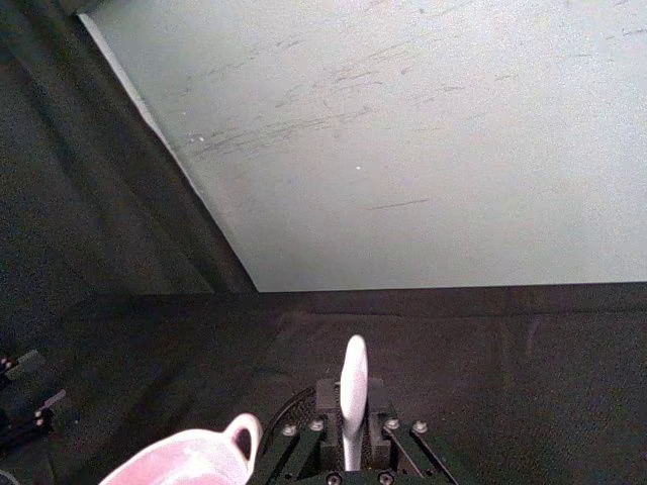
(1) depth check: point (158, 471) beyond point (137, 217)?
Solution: no
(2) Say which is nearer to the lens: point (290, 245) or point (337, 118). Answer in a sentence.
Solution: The closer one is point (337, 118).
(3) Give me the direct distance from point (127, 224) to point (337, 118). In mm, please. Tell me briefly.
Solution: ~536 mm
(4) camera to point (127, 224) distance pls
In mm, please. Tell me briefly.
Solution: Maybe 898 mm.
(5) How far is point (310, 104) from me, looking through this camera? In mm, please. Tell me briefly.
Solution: Around 712 mm.
